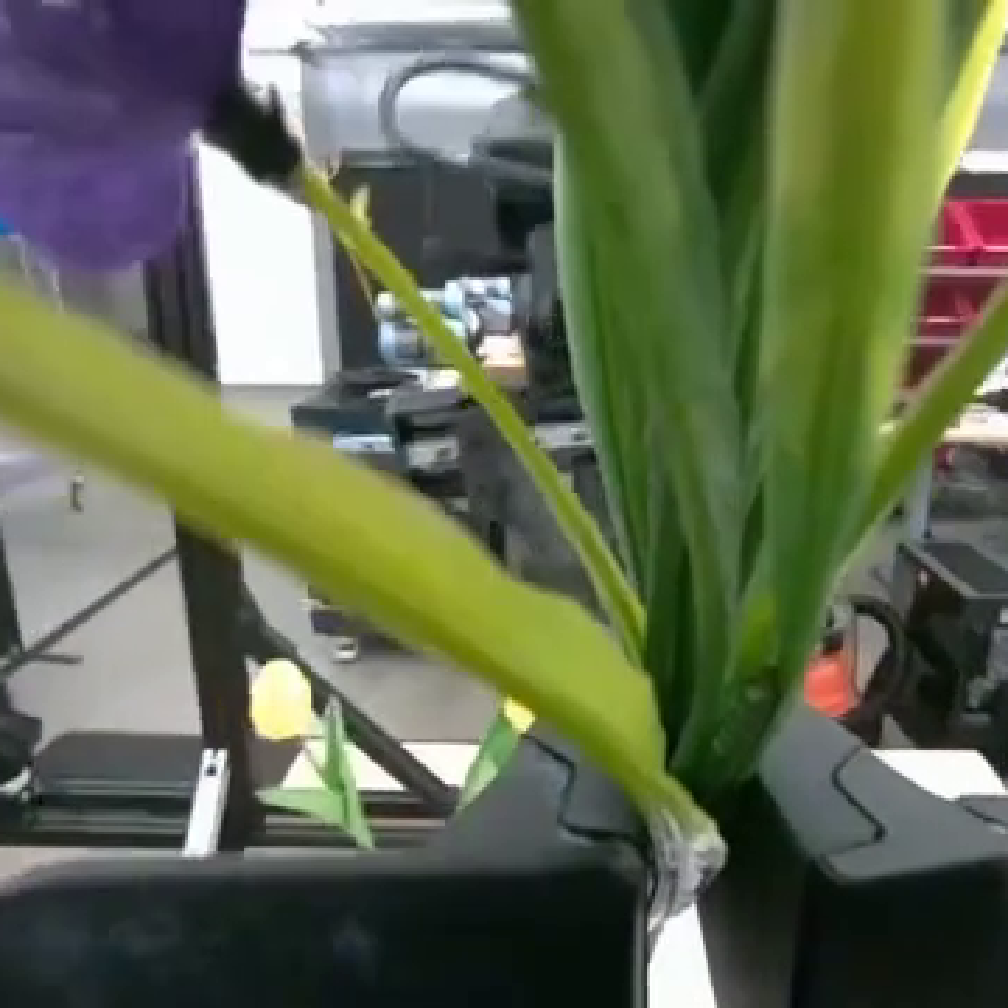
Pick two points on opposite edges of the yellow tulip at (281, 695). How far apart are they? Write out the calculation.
Actual size ≈ 4.6 cm
Endpoints: (281, 659), (281, 740)
Apparent size = 740 - 659 = 81 px
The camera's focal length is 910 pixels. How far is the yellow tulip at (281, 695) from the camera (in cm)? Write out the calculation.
Depth = focal length · actual size / apparent size = 910 · 4.6 / 81 = 51.7 cm
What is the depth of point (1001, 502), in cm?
357.6
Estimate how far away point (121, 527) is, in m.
4.276
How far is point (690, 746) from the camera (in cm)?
8.1
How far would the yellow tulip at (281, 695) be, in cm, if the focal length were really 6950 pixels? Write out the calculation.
Depth = focal length · actual size / apparent size = 6950 · 4.6 / 81 = 394.7 cm
